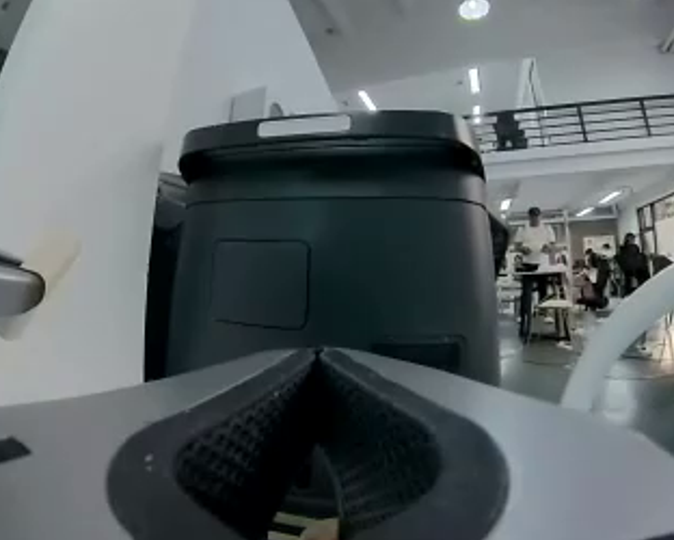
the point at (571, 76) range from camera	433.7 centimeters
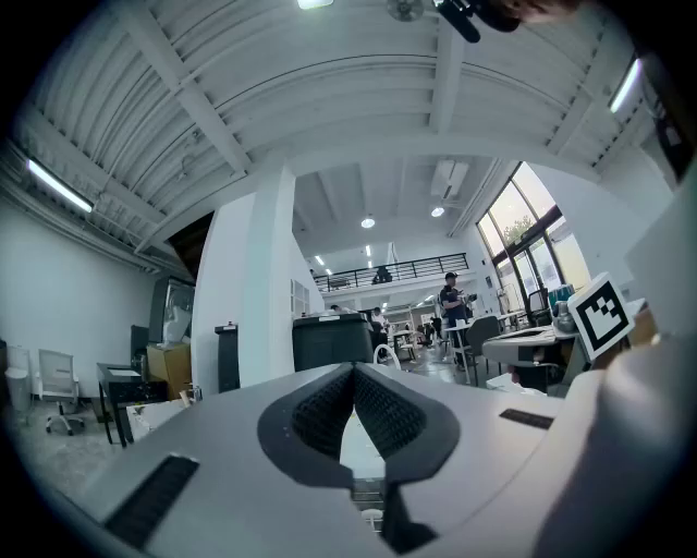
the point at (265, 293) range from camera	83.2 centimeters
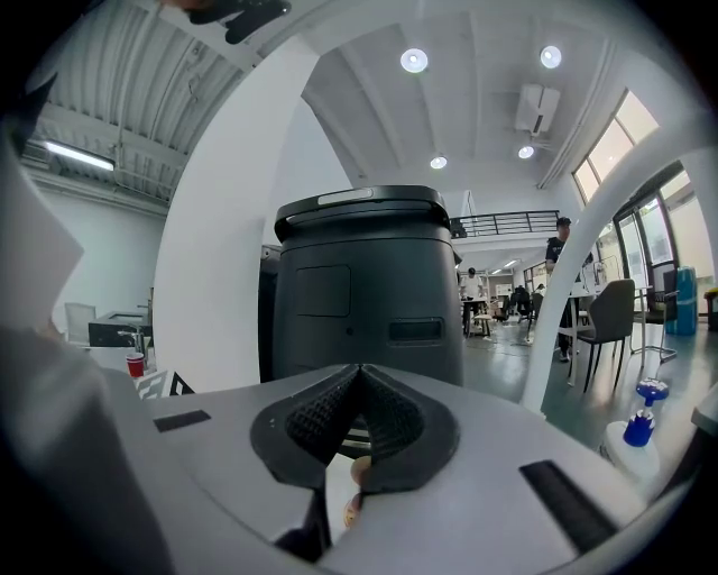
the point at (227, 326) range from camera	32.5 centimeters
